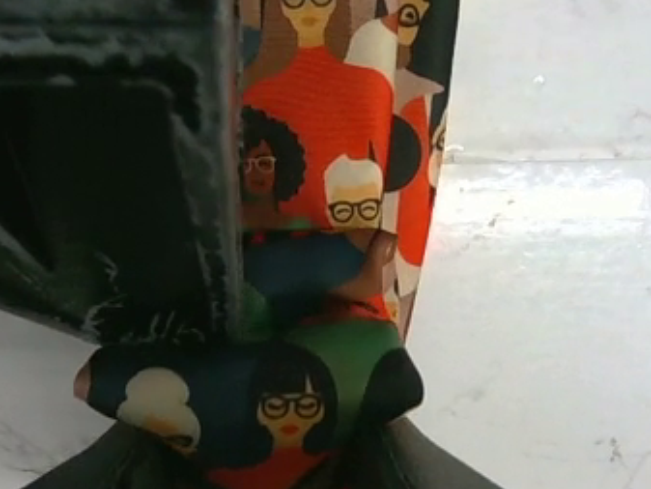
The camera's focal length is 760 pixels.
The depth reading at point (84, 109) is 2 inches.
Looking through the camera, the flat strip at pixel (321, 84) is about 5 inches away.
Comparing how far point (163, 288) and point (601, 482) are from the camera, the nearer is point (163, 288).
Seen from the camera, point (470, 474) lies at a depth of 4 inches.
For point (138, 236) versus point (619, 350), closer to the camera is point (138, 236).
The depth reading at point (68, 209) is 3 inches.
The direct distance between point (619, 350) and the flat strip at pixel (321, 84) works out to 3 inches.
